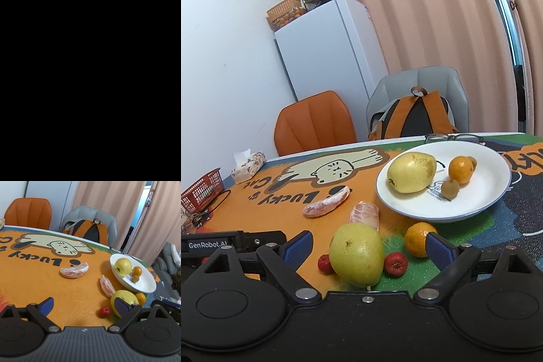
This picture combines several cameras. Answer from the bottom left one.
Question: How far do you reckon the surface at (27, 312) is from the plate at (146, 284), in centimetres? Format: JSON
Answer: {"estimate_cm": 39.0}

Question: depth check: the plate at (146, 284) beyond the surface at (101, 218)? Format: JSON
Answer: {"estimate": false}

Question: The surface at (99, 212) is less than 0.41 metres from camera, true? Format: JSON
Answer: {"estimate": false}

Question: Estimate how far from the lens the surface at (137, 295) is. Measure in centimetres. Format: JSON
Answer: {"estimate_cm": 25.9}

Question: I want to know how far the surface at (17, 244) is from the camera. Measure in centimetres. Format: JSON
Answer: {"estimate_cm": 31.1}

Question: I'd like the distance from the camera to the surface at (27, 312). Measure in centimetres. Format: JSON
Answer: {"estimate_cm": 7.8}

